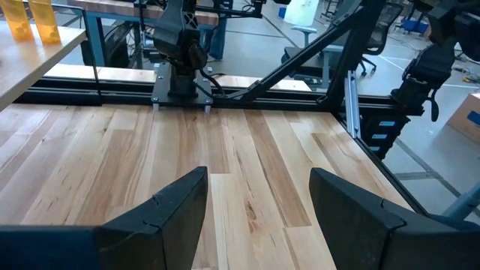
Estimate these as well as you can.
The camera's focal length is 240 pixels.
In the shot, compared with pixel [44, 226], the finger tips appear higher.
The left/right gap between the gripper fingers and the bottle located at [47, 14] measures 11in left.
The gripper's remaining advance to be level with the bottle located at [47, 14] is 10in.
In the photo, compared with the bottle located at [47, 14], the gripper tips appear lower.
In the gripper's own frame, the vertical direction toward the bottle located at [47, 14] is up.
